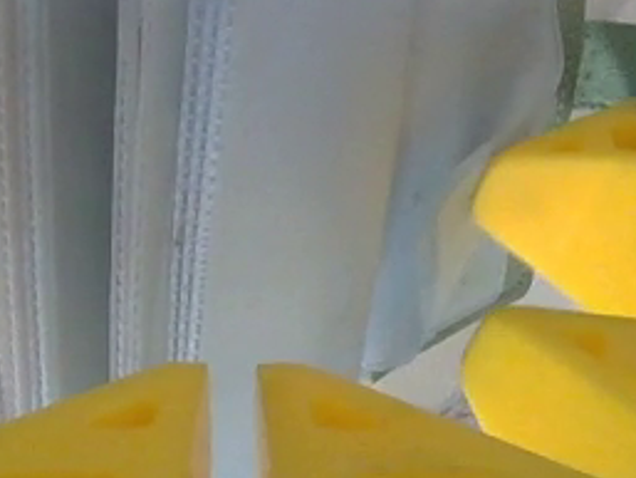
Q1. What depth would a depth sensor at the camera report for point (587, 164)? Tell me briefly.
A1. Roughly 0.18 m from the viewpoint.

Q2. Can you tell if point (506, 26) is more than 0.4 m away from the camera? Answer yes or no.
A2. No

Q3. If I'm looking through this camera, how far away is point (466, 300)? Tell me briefly.
A3. That's 0.22 m.

